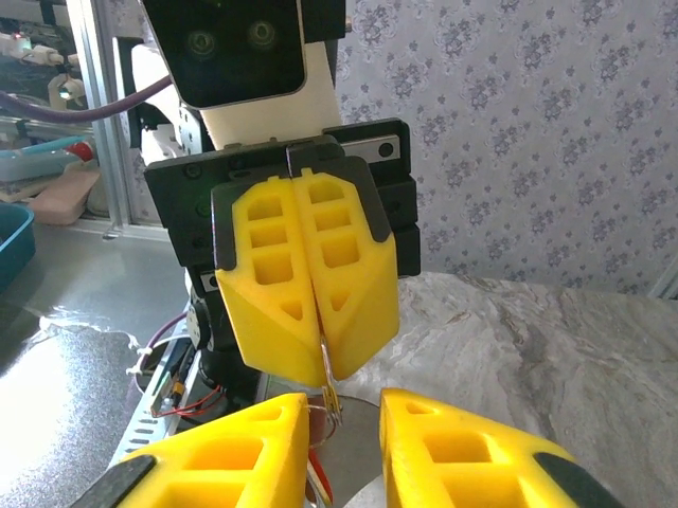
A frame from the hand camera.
**Question:** How far away from the viewer does the spot at pixel (57, 240) sit?
**Answer:** 64.5 centimeters.

**Question:** Which is the more distant of the spot at pixel (637, 318) and the spot at pixel (259, 264)?
**Answer:** The spot at pixel (637, 318).

**Question:** Not the pixel distance, the real one: how far is the spot at pixel (259, 264) from the spot at pixel (331, 463)?
**Answer:** 36.0 centimeters.

**Question:** What's the depth to the spot at pixel (331, 463)?
**Answer:** 40.8 centimeters.

**Question:** Determine the distance from the spot at pixel (647, 209) to the spot at pixel (168, 249).
**Answer:** 81.6 centimeters.

**Question:** Give the depth of the spot at pixel (647, 209) relative to the camera.
**Answer:** 71.2 centimeters.

**Question:** How far away from the viewer does the spot at pixel (168, 249) sit?
**Answer:** 66.6 centimeters.

